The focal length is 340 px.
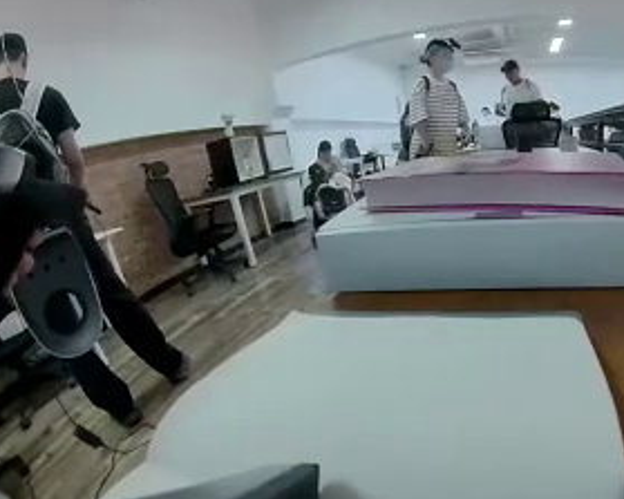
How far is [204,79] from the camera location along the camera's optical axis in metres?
3.72

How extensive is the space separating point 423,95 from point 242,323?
1.87 metres

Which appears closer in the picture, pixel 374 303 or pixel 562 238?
pixel 562 238

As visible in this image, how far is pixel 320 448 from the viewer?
133mm

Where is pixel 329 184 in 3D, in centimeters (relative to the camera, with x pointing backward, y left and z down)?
(-360.1, -16.6, -66.5)

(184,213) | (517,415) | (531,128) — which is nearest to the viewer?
(517,415)

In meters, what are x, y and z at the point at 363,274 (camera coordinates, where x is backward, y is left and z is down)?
(-0.295, -0.043, 0.021)

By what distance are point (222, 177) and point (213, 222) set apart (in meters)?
0.53

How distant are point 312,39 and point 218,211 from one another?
2303mm

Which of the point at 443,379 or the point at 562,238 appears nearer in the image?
the point at 443,379

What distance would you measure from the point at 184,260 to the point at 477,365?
12.387ft

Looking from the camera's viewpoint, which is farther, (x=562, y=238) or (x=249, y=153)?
(x=249, y=153)

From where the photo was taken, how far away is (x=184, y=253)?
3173 mm

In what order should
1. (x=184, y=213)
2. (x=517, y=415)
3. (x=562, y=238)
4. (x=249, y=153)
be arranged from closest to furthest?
(x=517, y=415) → (x=562, y=238) → (x=184, y=213) → (x=249, y=153)

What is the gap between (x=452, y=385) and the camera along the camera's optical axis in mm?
141

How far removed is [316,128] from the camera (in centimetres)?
526.0

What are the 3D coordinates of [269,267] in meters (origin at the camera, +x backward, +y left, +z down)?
(-3.335, 0.396, 0.163)

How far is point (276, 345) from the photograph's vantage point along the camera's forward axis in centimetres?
23.8

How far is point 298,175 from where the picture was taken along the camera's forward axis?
13.153 ft

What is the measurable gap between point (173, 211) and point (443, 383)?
3219mm

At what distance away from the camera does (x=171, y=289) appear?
135.06 inches

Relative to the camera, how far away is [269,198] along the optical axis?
4.76 m

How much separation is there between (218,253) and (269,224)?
1205mm
